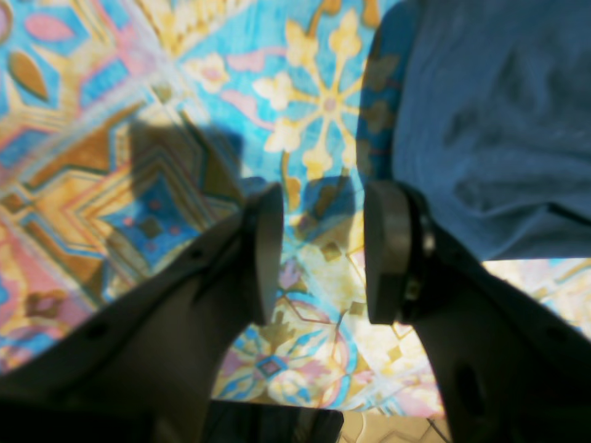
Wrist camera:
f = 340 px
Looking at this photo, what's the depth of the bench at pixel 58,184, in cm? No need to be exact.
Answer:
Looks like 14cm.
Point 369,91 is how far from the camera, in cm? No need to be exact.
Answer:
Point 369,91 sits about 13cm away.
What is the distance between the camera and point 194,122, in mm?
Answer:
Looks like 137mm.
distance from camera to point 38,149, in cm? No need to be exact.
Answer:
About 14cm.
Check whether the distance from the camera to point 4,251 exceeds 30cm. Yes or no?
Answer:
No.
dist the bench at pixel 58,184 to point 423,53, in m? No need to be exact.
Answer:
I get 0.15m.
